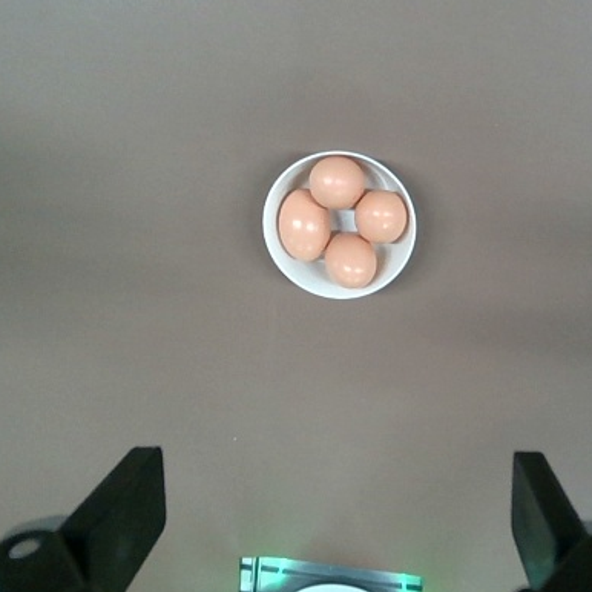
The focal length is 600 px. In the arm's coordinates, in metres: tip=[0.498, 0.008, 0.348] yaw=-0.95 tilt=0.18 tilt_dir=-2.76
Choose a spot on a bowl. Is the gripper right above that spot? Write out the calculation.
Bowl: pixel (309, 276)
Going straight down, the gripper lands at: (381, 210)
Gap right in the picture ≈ -0.061 m
Gap up in the picture ≈ -0.060 m
Picture right, in the arm's axes = (cos(yaw), sin(yaw)) = (cos(-0.95), sin(-0.95)) = (0.582, -0.813)
Picture up, in the arm's axes = (-sin(yaw), cos(yaw)) = (0.813, 0.582)
Move = gap right · picture right + gap up · picture up = -0.061 · (0.582, -0.813) + (-0.060) · (0.813, 0.582) = (-0.084, 0.015) m
New position = tip + move = (0.498, 0.008) + (-0.084, 0.015) = (0.414, 0.023) m
Length of the move = √((-0.084)² + 0.015²) = 0.085 m
Lined up (within 0.02 m)? 0.085 ≥ 0.02, so no
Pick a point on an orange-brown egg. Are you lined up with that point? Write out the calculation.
Orange-brown egg: pixel (350, 256)
Going straight down, the gripper lands at: (381, 210)
Gap right in the picture ≈ -0.026 m
Gap up in the picture ≈ -0.038 m
Picture right, in the arm's axes = (cos(yaw), sin(yaw)) = (cos(-0.95), sin(-0.95)) = (0.582, -0.813)
Picture up, in the arm's axes = (-sin(yaw), cos(yaw)) = (0.813, 0.582)
Move = gap right · picture right + gap up · picture up = -0.026 · (0.582, -0.813) + (-0.038) · (0.813, 0.582) = (-0.046, -0.001) m
New position = tip + move = (0.498, 0.008) + (-0.046, -0.001) = (0.452, 0.007) m
Length of the move = √((-0.046)² + (-0.001)²) = 0.046 m
Lined up (within 0.02 m)? 0.046 ≥ 0.02, so no
